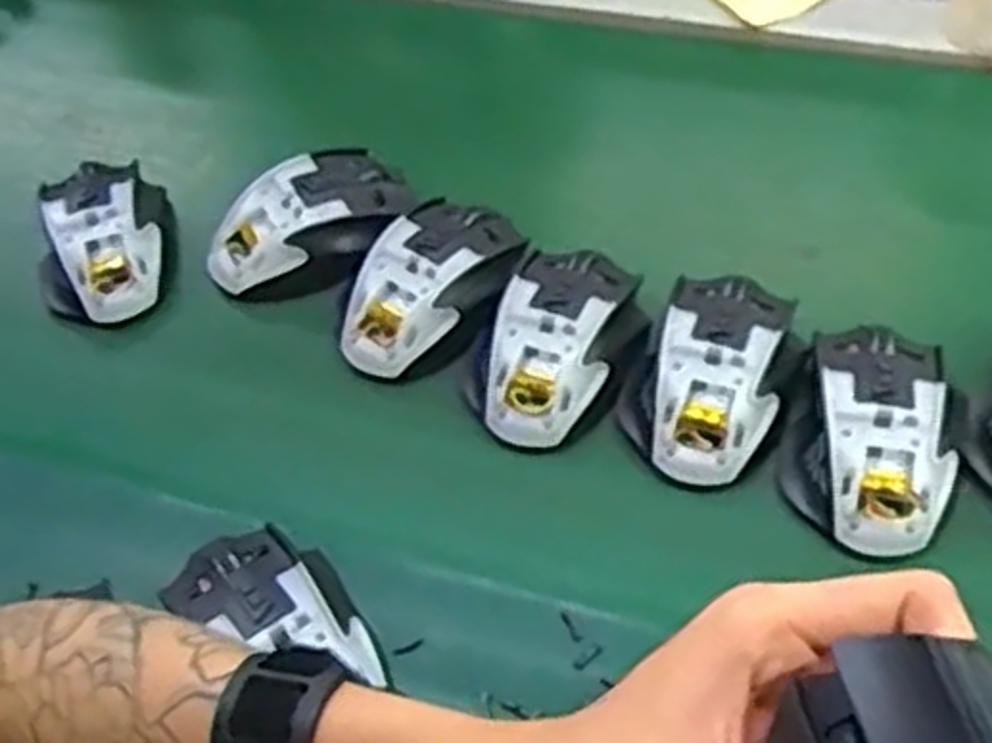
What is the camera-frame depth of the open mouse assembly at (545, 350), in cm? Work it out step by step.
Edges: (604, 254), (504, 445)
True size parallel to the image plane ≈ 10.7 cm
Size in the image = sqrt((604 - 504)^2 + (445 - 254)^2) = 216 px
Focal length ≈ 1220 px
Depth = focal length * true size / size in the image = 1220 * 10.7 / 216 = 60.4 cm
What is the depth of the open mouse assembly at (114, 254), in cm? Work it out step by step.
Edges: (103, 163), (103, 327)
True size parallel to the image plane ≈ 9.3 cm
Size in the image = 327 - 163 = 164 px
Depth = focal length * true size / size in the image = 1220 * 9.3 / 164 = 69.2 cm
